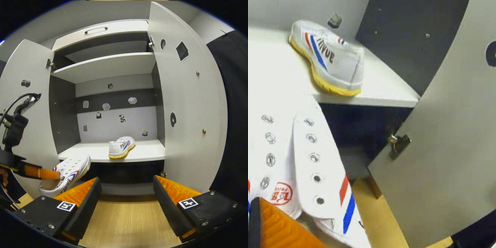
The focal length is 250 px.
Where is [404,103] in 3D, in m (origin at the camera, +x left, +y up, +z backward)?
(-0.058, 0.036, -0.421)

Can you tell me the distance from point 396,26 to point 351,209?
47.4 cm

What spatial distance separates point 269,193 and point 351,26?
1.795 feet

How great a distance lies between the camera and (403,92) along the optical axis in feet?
1.46

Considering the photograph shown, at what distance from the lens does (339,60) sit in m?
0.30

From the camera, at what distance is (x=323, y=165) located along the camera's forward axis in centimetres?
16.9

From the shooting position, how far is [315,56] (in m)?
0.33

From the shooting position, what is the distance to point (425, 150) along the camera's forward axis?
44.9cm

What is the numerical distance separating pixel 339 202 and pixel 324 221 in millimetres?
18

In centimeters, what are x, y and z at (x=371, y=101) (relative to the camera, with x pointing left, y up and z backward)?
(0.0, 3.8, -36.7)

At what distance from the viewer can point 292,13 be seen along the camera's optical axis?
465mm

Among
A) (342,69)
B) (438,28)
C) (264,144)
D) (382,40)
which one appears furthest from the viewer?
(382,40)

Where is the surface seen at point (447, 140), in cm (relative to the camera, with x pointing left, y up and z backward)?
(-13.7, -3.4, -41.5)

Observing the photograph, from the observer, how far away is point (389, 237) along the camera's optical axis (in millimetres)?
598

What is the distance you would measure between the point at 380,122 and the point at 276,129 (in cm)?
39.9

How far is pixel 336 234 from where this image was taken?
0.442ft

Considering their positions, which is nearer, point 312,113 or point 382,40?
point 312,113

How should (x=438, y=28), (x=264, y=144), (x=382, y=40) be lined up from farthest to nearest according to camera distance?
(x=382, y=40), (x=438, y=28), (x=264, y=144)

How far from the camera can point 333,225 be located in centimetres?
13.9

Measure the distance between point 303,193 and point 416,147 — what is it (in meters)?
0.35

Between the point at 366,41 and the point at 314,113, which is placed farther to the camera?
the point at 366,41

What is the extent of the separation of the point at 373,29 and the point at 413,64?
0.17 m
